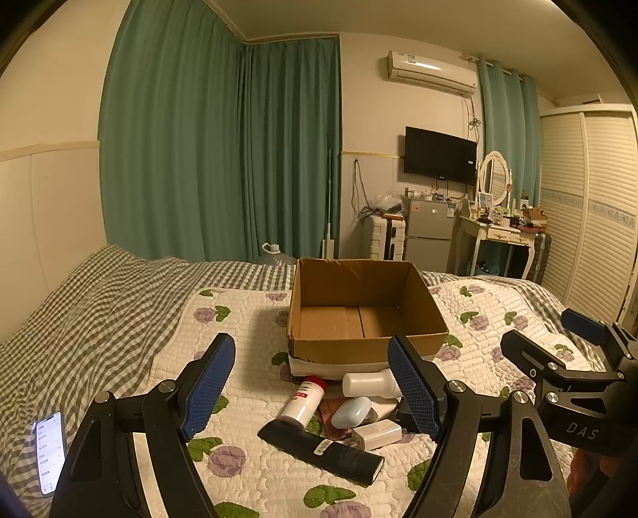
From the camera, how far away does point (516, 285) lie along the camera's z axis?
461 mm

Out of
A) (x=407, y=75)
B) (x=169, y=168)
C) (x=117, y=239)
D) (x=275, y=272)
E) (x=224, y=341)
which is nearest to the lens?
(x=224, y=341)

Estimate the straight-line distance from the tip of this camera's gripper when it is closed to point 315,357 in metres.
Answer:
0.171

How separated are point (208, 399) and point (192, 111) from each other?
167.6 centimetres

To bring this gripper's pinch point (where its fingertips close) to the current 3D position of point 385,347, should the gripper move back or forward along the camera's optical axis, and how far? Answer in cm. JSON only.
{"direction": "forward", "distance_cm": 14.8}

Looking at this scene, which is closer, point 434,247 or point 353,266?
point 353,266

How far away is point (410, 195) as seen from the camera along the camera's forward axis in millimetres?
1797

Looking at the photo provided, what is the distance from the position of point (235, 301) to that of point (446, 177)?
6.986 feet

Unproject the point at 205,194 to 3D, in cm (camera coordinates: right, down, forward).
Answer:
(-71.3, -53.7, 151.9)

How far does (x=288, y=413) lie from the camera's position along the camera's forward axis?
10.32 inches

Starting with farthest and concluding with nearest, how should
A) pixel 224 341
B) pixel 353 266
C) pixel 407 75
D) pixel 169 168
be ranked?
pixel 407 75
pixel 169 168
pixel 353 266
pixel 224 341

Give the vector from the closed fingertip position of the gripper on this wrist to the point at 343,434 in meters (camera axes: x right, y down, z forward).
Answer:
(0.042, 0.167, 0.125)

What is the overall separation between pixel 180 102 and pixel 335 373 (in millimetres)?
1558

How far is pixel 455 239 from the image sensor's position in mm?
1916

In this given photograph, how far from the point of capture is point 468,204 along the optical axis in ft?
5.773

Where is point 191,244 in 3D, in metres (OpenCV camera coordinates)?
(-0.744, -0.177, 1.407)

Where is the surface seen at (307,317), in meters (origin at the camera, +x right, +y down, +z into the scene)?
(-0.005, 0.084, 0.450)

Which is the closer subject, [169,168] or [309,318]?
[309,318]

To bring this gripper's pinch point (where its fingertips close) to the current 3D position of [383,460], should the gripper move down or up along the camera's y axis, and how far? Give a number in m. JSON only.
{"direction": "down", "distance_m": 0.167}

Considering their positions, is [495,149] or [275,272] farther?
[495,149]

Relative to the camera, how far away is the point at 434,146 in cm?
175.0

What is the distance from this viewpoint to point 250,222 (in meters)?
2.277

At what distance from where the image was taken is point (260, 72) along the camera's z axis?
1.745 metres

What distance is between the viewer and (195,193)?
4.556 feet

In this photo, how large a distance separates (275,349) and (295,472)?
0.718ft

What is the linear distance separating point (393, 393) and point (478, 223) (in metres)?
1.877

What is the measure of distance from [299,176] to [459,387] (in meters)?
2.225
